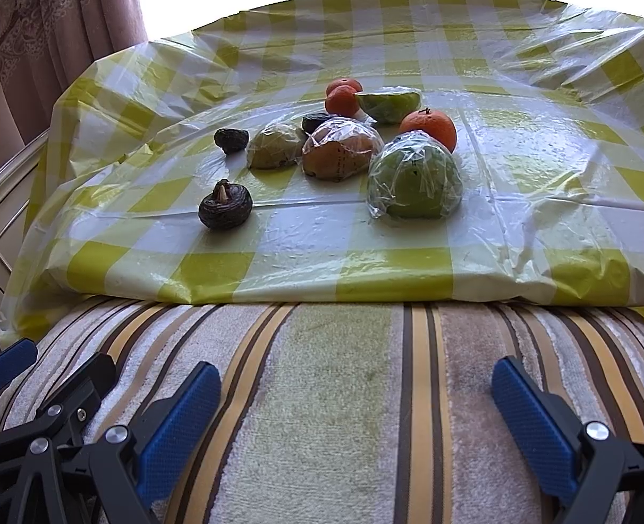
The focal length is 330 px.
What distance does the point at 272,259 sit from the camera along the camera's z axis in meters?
0.193

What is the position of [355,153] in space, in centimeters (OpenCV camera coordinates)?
(2.3, -7.9, 22.9)

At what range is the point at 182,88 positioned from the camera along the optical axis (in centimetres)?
50.8

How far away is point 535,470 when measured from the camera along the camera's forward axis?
63 millimetres

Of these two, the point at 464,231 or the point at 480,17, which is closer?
the point at 464,231

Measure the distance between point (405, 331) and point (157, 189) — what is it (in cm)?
29.4

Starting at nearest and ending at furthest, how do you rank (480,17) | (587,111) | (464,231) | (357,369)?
(357,369), (464,231), (587,111), (480,17)

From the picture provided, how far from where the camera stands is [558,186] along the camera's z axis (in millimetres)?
187

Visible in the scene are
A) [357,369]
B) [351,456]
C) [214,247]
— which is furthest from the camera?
[214,247]

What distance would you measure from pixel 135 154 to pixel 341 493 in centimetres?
47.4

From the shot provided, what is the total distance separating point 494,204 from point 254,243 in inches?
6.13

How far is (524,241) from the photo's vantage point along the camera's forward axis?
159mm

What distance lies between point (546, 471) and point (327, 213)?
0.187m

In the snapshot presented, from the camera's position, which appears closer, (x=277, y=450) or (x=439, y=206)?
(x=277, y=450)

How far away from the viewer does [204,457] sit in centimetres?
9.4

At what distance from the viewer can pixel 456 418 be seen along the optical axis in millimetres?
95

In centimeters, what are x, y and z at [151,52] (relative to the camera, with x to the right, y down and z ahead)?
(-33.2, -39.3, 46.7)

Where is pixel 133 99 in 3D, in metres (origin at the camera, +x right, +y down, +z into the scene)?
(-0.319, -0.268, 0.430)

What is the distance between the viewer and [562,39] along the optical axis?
333mm

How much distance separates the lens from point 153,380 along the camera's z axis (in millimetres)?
126

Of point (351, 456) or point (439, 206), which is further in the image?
point (439, 206)

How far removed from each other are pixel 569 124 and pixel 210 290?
14.85 inches

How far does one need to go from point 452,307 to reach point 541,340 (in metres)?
0.045
